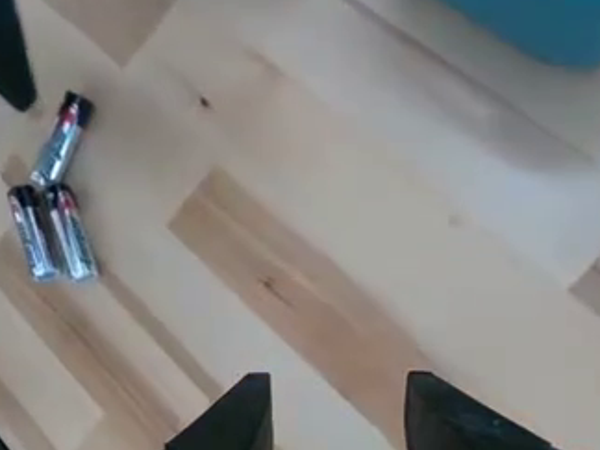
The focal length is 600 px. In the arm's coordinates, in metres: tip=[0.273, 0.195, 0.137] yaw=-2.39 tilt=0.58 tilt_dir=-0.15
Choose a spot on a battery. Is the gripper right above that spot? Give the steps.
Battery: at (23, 195)
Spot straight below the gripper: (435, 374)
Error right in the image ≈ -0.198 m
Error up in the image ≈ 0.087 m
Image right, in the arm's axes = (cos(yaw), sin(yaw)) = (cos(-2.39), sin(-2.39)) = (-0.731, -0.683)
Image up, in the arm's axes = (-sin(yaw), cos(yaw)) = (0.683, -0.731)
Move = error right × image right + error up × image up = -0.198 × (-0.731, -0.683) + 0.087 × (0.683, -0.731) = (0.204, 0.072) m
Goal = tip + move = (0.273, 0.195) + (0.204, 0.072) = (0.477, 0.267) m
Length of the move = √(0.204² + 0.072²) = 0.216 m
Lined up (within 0.02 m)? 0.216 ≥ 0.02, so no
